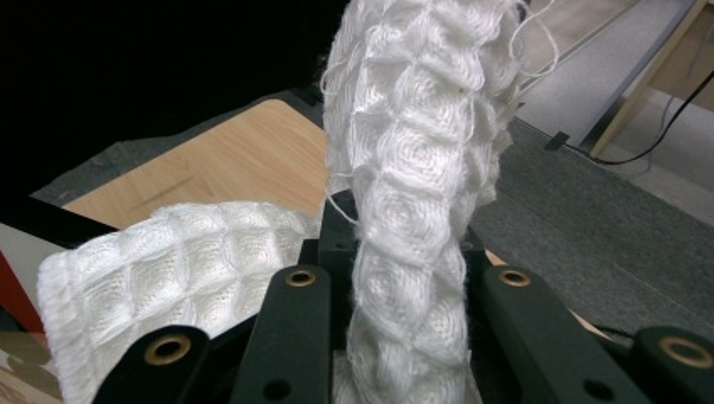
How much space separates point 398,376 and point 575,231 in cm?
138.1

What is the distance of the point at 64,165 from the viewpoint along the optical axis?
124.1 cm

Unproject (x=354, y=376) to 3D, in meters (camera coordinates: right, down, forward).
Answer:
(0.000, 0.035, 0.074)

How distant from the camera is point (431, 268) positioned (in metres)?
0.068

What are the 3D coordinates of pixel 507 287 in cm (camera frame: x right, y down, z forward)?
(2.9, 1.6, 7.1)

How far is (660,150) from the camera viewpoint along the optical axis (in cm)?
138.3

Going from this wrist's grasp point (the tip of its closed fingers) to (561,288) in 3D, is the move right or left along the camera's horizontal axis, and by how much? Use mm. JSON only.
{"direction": "right", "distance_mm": 616}

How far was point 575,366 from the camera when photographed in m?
0.051

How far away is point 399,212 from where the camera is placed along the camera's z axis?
69mm

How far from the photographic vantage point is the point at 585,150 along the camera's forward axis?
1.466 m

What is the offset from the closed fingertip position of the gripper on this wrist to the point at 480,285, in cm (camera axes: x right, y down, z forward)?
(1.7, 1.1, -3.8)

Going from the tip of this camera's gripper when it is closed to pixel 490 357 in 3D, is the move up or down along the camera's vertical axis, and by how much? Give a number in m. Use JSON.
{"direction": "down", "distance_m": 0.023}

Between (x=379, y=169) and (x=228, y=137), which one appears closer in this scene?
(x=379, y=169)

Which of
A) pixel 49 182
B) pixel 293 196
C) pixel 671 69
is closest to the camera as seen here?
pixel 293 196

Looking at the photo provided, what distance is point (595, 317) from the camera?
105.2cm

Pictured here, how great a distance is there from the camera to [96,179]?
1277 millimetres

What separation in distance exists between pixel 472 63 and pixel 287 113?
0.569 meters

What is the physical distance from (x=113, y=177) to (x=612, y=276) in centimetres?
169.1

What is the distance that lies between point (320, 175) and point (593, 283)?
3.352ft

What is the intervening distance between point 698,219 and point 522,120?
70.2 cm

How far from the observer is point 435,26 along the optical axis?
0.071 m

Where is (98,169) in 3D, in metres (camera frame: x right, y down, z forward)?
(-0.925, -0.118, 1.305)

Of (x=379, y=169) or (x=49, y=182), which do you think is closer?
(x=379, y=169)

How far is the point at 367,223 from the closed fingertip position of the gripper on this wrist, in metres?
0.042

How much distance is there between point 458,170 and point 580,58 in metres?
2.260

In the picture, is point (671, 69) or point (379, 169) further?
point (671, 69)

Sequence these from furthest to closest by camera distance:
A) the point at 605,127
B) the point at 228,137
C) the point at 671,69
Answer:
the point at 605,127, the point at 671,69, the point at 228,137
